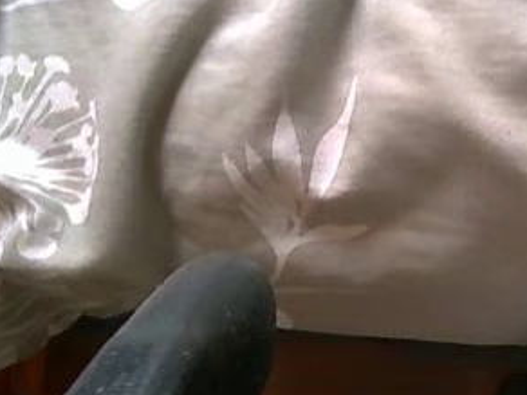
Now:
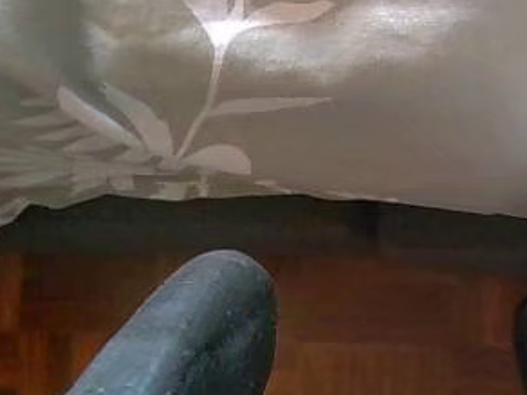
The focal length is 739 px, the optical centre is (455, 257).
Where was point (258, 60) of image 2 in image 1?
[310, 266]
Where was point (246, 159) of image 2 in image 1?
[289, 319]
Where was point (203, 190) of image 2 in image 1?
hidden
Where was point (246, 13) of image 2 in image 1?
[301, 232]
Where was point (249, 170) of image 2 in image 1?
[292, 326]
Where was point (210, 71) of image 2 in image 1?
[271, 269]
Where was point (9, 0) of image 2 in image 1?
[127, 228]
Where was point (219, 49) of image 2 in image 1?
[280, 258]
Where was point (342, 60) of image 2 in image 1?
[374, 266]
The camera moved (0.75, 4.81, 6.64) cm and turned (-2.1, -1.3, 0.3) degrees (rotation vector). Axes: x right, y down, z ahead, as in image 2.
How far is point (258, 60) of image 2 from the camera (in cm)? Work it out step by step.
Same point in image 1: (310, 266)
Lens distortion: small
Corrected for the turn = (310, 266) rotated by (2.1, 1.3, -0.3) degrees = (327, 240)
Shift in y = 240 - 60 = 180 px
Pixels from centre = 240 - 257 = -17 px
Depth = (focal length * move down - pixels from centre * move ahead) / shift = (739 * 4.81 - (-17) * 6.64) / 180 = (3554.59 - (-112.88)) / 180 = 3667.47 / 180 = 20.4 cm
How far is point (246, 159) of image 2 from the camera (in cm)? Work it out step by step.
Same point in image 1: (289, 319)
Lens distortion: small
Corrected for the turn = (289, 319) rotated by (2.1, 1.3, -0.3) degrees = (307, 292)
Shift in y = 292 - 159 = 133 px
Pixels from centre = 292 - 257 = 35 px
Depth = (focal length * move down - pixels from centre * move ahead) / shift = (739 * 4.81 - 35 * 6.64) / 133 = (3554.59 - 232.4) / 133 = 3322.19 / 133 = 25.0 cm
